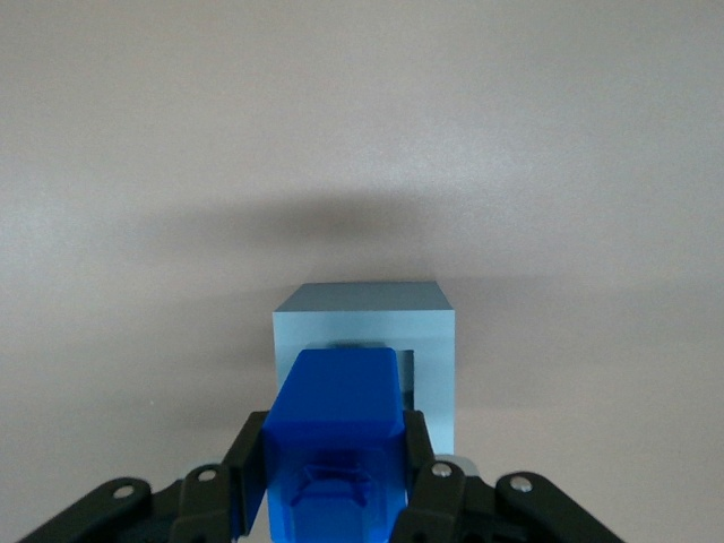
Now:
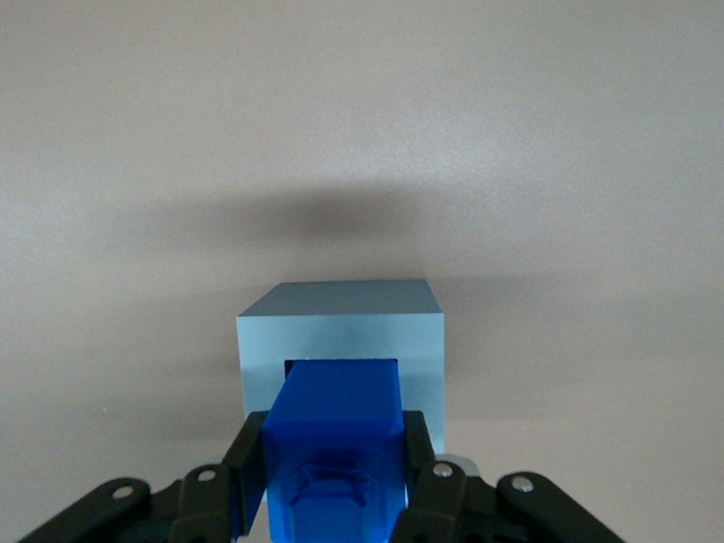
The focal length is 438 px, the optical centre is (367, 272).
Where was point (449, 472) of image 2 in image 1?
on the gripper
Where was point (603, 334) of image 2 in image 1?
[609, 328]
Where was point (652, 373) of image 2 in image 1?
[654, 364]
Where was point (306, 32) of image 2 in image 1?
[336, 59]
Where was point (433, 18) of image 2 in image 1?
[451, 46]
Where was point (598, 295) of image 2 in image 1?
[604, 293]
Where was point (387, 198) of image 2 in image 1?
[411, 207]
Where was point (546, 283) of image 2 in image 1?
[556, 282]
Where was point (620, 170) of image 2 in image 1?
[621, 179]
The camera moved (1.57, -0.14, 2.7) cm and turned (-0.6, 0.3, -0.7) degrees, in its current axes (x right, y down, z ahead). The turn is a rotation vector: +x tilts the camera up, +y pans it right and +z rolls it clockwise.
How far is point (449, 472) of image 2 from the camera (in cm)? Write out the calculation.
Match in image 1: it moves with the camera, so can't triangulate
Estimated depth ≈ 10.4 cm
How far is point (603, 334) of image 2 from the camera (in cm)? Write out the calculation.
Match in image 1: (609, 328)
Lens distortion: small
With the camera's turn undone = (609, 328) rotated by (0.6, -0.3, 0.7) degrees = (605, 326)
Shift in y = 326 - 334 = -8 px, too small to triangulate
Estimated depth ≈ 26.6 cm
